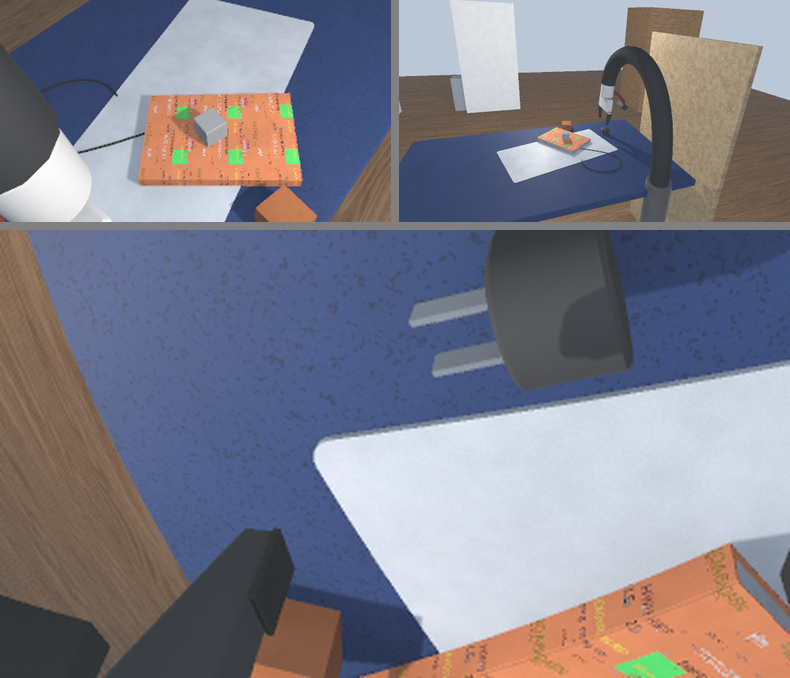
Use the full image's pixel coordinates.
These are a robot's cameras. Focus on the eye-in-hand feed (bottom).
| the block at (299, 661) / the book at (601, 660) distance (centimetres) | 11.0 |
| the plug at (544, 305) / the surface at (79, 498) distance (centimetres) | 169.0 |
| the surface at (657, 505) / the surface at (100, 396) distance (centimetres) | 17.6 |
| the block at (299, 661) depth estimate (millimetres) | 246 |
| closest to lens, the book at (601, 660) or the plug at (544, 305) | plug |
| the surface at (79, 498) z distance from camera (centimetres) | 158.0 |
